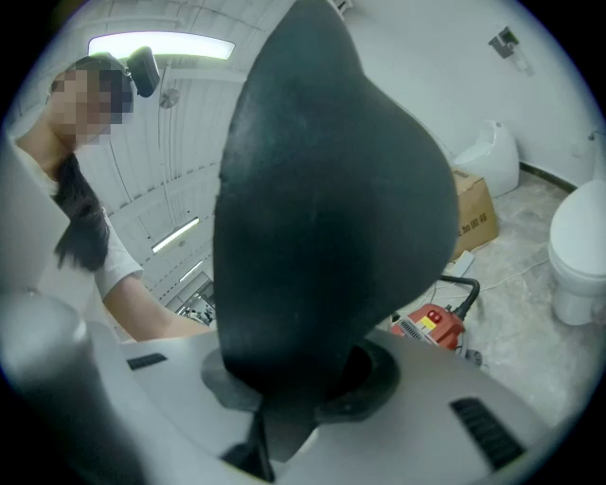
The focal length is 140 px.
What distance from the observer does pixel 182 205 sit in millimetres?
2347

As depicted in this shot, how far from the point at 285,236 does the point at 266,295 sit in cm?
1.9

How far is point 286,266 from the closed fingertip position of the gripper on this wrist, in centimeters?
8.0

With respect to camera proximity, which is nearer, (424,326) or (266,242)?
(266,242)

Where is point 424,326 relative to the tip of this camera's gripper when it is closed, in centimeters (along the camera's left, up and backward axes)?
(-41.9, -23.0, -25.3)

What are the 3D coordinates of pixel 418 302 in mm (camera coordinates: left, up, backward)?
(-800, -412, -794)

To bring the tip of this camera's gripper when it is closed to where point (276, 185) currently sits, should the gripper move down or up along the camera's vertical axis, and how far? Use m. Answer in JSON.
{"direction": "up", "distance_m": 0.070}

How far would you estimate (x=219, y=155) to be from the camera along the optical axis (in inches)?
85.78

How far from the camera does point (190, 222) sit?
2686 millimetres

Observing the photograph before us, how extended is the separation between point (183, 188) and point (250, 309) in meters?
3.119

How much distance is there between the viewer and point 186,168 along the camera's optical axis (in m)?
1.815

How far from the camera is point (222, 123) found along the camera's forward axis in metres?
1.618

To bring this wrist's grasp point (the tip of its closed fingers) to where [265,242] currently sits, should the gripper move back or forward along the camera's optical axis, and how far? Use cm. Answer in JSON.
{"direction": "back", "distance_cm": 6.5}

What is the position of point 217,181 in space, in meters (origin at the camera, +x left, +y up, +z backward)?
(1.938, 1.389, -2.750)

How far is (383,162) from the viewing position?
3.8cm

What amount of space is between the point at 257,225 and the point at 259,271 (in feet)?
0.045

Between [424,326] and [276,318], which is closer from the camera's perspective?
[276,318]

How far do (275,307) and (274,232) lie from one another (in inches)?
0.91

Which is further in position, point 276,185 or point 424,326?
point 424,326

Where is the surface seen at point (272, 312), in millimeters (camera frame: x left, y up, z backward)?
(10, -22, -42)

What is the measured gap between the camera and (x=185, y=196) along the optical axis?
7.408ft

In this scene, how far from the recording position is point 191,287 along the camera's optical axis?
4675mm

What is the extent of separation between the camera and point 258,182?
0.133 ft

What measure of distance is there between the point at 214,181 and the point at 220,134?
114.9cm
